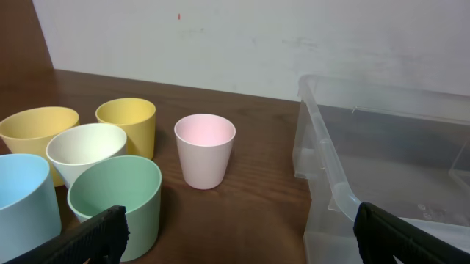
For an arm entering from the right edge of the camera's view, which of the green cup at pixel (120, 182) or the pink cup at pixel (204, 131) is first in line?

the pink cup

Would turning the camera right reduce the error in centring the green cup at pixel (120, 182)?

no

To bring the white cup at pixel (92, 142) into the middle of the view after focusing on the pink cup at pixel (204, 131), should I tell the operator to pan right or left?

left

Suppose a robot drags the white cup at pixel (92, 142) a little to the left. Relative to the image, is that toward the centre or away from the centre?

away from the centre

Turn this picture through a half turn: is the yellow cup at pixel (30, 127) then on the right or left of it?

right

